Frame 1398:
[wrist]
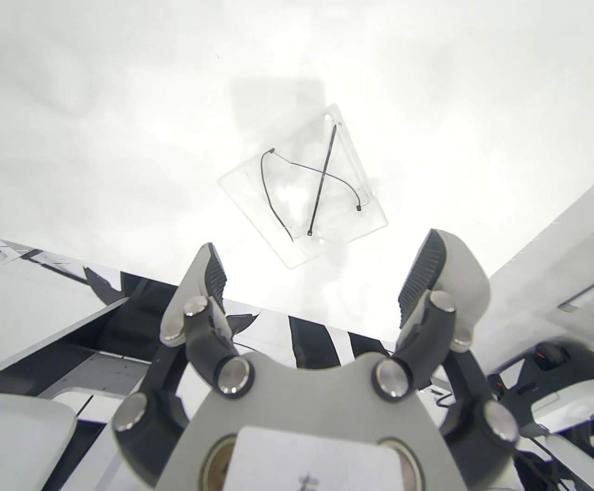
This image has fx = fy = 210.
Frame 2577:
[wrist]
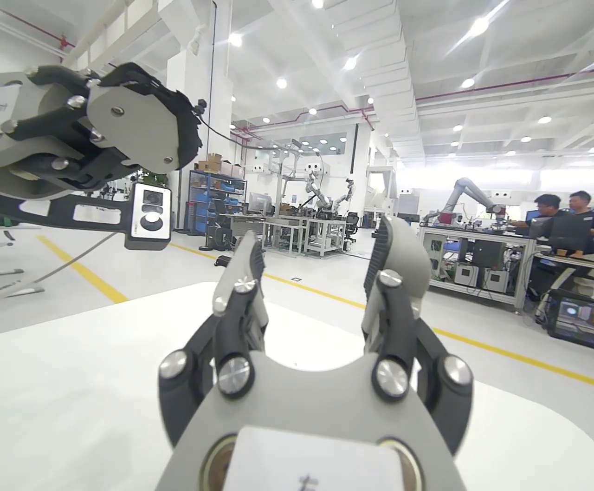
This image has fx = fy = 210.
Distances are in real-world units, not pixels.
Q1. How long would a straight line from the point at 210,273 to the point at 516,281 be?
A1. Straight line: 3.869 m.

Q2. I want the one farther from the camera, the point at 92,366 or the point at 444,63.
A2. It would be the point at 444,63.

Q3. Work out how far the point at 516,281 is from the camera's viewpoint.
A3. Maybe 2.581 m.

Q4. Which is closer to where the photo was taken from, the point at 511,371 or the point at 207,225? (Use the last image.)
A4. The point at 511,371.

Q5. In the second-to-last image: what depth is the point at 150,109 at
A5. I'd estimate 0.159 m.

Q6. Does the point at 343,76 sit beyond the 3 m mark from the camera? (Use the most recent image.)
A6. Yes

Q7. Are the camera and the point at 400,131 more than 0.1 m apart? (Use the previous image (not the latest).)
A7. Yes

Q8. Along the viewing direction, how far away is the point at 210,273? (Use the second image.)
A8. About 2.686 m from the camera.

